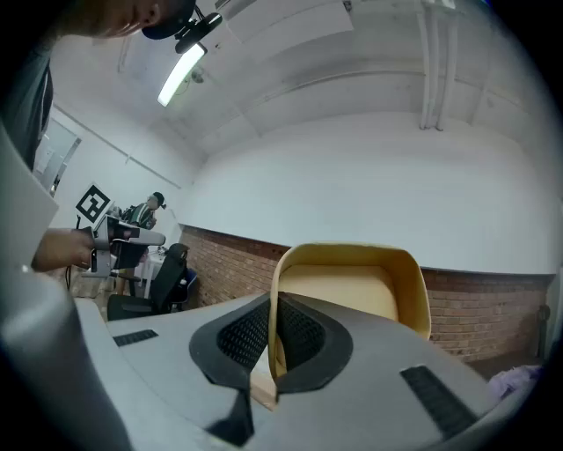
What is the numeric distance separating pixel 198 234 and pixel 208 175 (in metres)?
1.228

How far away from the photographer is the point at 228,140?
7.424 ft

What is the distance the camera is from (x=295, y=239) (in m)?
1.052

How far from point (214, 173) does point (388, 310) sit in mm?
2801

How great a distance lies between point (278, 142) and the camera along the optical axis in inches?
66.33

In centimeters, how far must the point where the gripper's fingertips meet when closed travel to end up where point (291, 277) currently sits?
3.5

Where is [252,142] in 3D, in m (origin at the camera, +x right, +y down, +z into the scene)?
(-0.458, -1.425, 2.050)

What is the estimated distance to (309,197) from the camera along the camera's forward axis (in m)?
1.128

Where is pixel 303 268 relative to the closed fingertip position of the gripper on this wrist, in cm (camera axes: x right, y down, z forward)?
(3.3, -0.6, 3.4)

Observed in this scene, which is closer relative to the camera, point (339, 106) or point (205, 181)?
point (339, 106)

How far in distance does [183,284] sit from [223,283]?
56.3 centimetres

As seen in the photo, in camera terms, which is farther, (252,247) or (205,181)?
(205,181)

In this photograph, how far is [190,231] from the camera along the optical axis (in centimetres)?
228.0

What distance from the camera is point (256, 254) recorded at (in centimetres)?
135.0

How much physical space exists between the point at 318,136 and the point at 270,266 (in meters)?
1.547

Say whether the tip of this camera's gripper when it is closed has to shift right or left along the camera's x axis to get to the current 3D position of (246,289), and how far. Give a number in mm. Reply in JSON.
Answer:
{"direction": "left", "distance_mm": 325}

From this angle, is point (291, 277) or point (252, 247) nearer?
point (291, 277)

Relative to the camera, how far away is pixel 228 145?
240.8cm

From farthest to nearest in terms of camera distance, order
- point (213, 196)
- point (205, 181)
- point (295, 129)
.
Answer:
1. point (205, 181)
2. point (213, 196)
3. point (295, 129)

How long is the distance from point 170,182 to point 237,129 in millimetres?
1723

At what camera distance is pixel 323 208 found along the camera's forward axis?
3.382 feet

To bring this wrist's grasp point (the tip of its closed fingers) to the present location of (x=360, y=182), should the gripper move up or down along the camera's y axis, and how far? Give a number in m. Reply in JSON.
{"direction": "up", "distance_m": 0.396}

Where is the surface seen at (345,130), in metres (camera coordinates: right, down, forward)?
(0.732, -1.052, 1.214)

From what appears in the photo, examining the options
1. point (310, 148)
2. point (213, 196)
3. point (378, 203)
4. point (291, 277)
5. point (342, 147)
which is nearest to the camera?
point (291, 277)

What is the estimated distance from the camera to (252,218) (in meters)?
1.354

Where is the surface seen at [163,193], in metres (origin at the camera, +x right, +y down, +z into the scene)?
(-2.322, -0.637, 2.123)

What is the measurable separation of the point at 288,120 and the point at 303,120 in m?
0.231
